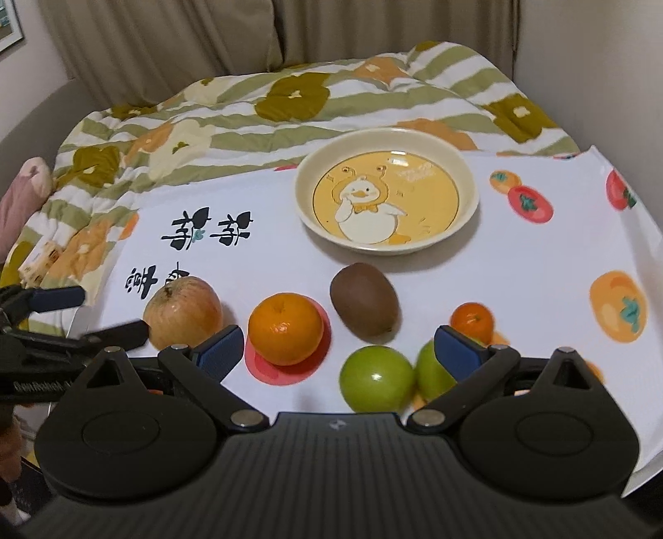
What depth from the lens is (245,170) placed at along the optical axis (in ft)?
2.454

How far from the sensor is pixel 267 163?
2.442ft

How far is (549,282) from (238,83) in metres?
1.186

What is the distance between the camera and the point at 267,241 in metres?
0.327

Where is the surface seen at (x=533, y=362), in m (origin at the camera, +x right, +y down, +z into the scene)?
(0.061, 0.034, 0.078)

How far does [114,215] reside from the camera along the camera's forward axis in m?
0.733

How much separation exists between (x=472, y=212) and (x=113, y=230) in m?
0.864

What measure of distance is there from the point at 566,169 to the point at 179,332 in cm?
50.0

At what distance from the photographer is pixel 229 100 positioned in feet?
3.379

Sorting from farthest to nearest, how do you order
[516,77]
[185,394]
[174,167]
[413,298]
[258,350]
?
[516,77] > [174,167] > [413,298] > [258,350] > [185,394]

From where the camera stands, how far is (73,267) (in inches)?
24.10

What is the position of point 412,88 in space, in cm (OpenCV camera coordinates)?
(21.8, -47.2, 77.2)

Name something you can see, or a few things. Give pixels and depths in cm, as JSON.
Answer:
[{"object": "yellow-red apple", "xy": [182, 317], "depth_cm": 21.4}, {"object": "brown kiwi", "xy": [365, 299], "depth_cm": 23.3}, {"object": "white fruit-print cloth", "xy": [539, 265], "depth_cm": 25.9}]

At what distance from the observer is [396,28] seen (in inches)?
40.97

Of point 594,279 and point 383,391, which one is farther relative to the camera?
point 594,279

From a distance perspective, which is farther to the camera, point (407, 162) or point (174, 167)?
point (174, 167)

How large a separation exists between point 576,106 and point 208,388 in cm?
122.5

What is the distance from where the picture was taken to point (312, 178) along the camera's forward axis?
35.3 centimetres
